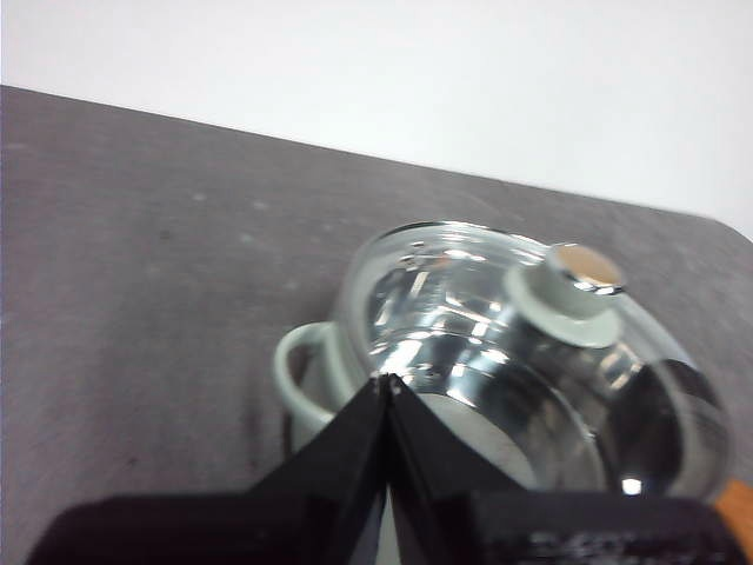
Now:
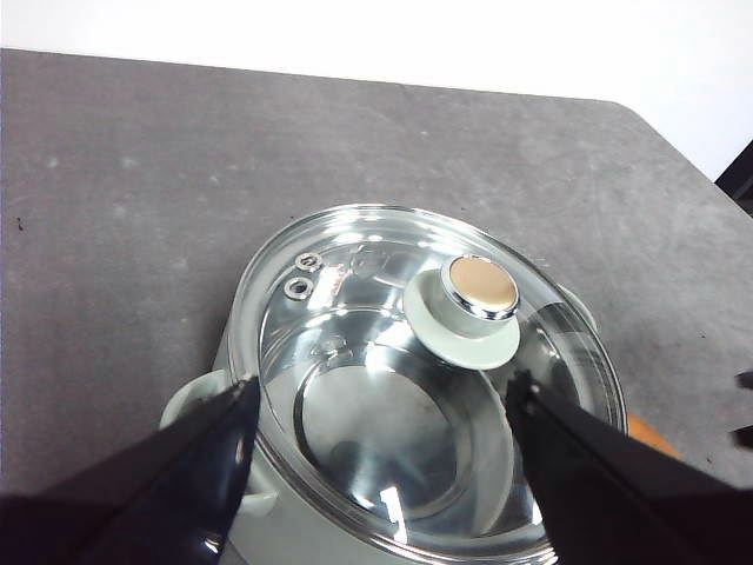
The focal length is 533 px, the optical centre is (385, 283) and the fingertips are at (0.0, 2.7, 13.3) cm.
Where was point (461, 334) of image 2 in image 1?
[566, 314]
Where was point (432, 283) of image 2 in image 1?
[538, 272]
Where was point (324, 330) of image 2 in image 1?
[422, 345]
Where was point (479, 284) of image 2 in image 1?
[586, 268]
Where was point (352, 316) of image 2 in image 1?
[446, 338]
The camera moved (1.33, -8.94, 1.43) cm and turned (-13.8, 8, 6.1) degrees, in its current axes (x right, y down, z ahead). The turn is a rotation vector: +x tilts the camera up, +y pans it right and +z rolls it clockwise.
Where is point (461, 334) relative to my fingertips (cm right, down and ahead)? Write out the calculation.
Match in image 1: (566, 314)
Lens distortion: small
Without the rotation = (566, 314) rotated by (13.8, -8, -6.1) degrees = (484, 170)
Disparity in y = 170 - 334 = -164 px
Pixels from centre = 170 - 283 = -113 px
Depth = (focal length · move down - pixels from centre · move ahead) / disparity = (533 · (-8.94) - (-113) · 1.43) / (-164) = (-4765.02 - (-161.59)) / (-164) = -4603.43 / (-164) = 28.1 cm
Right of the camera = (x - centre x) · depth / focal length = (461 - 385) · 28.1 / 533 = 4.0 cm
Down from the camera = (y - centre y) · depth / focal length = (334 - 283) · 28.1 / 533 = 2.7 cm
Offset = (right, down, depth) - fingertips = (4.0, 2.7, 28.1) - (0.0, 2.7, 13.3) = (4.0, 0.0, 14.8) cm
If I closed now, would that point be between the fingertips? no
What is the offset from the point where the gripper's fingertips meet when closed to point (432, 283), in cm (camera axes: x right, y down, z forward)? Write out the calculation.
Match in image 1: (538, 272)
Lens distortion: small
Without the rotation = (538, 272) rotated by (13.8, -8, -6.1) degrees = (455, 130)
Disparity in y = 130 - 283 = -153 px
Pixels from centre = 130 - 283 = -153 px
Depth = (focal length · move down - pixels from centre · move ahead) / disparity = (533 · (-8.94) - (-153) · 1.43) / (-153) = (-4765.02 - (-218.79)) / (-153) = -4546.23 / (-153) = 29.7 cm
Right of the camera = (x - centre x) · depth / focal length = (432 - 385) · 29.7 / 533 = 2.6 cm
Down from the camera = (y - centre y) · depth / focal length = (283 - 283) · 29.7 / 533 = 0.0 cm
Offset = (right, down, depth) - fingertips = (2.6, 0.0, 29.7) - (0.0, 2.7, 13.3) = (2.6, -2.7, 16.4) cm
If I closed now, would that point be between the fingertips? no
